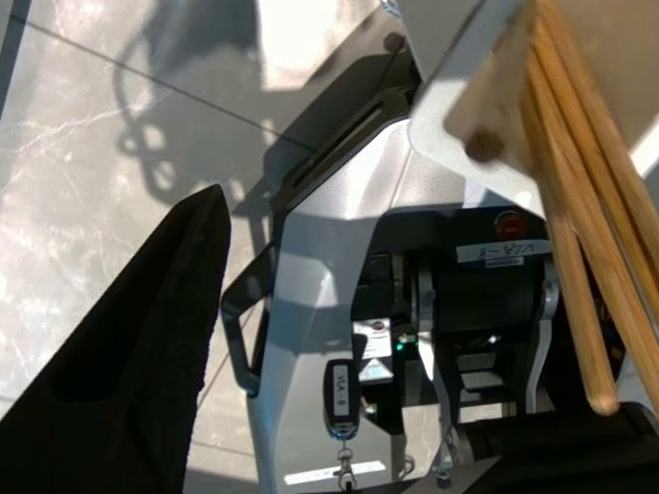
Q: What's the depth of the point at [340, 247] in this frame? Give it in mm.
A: Depth: 619 mm.
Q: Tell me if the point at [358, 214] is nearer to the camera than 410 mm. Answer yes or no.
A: no
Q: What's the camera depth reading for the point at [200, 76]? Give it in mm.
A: The depth is 796 mm.
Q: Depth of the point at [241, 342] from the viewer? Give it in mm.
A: Approximately 731 mm.
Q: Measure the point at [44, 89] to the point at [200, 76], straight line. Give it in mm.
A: Somewhere around 184 mm.
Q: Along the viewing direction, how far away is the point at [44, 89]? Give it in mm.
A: Somewhere near 797 mm.
